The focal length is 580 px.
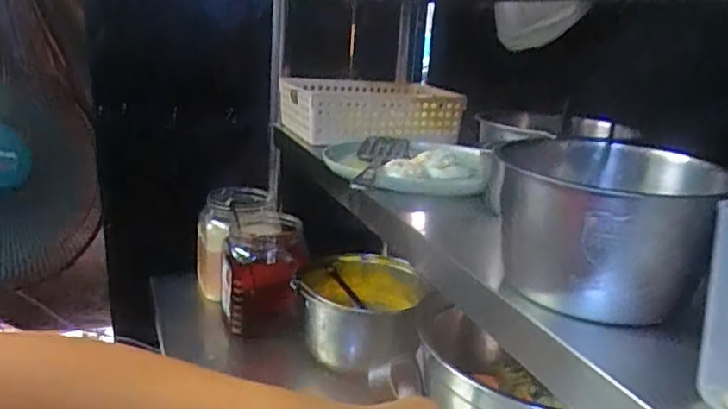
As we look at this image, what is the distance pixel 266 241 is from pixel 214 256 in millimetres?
118

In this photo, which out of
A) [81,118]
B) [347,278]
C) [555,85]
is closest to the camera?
[555,85]

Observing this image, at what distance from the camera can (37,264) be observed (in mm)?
1085

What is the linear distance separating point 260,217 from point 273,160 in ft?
0.537

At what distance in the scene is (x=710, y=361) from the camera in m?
0.328

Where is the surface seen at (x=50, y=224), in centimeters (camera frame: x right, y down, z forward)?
(-56.7, 3.7, 105.7)

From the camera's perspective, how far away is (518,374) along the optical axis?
0.799 metres

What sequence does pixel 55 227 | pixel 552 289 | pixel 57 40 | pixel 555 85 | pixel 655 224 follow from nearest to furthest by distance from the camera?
pixel 655 224 < pixel 552 289 < pixel 555 85 < pixel 55 227 < pixel 57 40

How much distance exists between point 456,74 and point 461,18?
0.159 meters

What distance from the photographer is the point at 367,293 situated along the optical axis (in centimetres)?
95.8

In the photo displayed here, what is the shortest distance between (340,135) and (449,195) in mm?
282

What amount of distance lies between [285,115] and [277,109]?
0.408 feet

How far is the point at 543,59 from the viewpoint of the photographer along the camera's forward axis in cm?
84.0

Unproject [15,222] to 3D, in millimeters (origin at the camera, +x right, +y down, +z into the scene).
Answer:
(-632, 32, 1058)

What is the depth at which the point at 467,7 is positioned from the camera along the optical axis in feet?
3.558

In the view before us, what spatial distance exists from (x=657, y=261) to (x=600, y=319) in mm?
58

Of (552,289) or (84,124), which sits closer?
(552,289)

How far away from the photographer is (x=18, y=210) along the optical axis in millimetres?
1037

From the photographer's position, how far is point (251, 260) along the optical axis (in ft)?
3.044

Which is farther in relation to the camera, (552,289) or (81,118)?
(81,118)

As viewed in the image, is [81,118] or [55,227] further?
[81,118]

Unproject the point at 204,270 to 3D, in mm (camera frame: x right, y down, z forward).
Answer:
(-278, 115, 1019)

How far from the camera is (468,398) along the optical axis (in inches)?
24.27
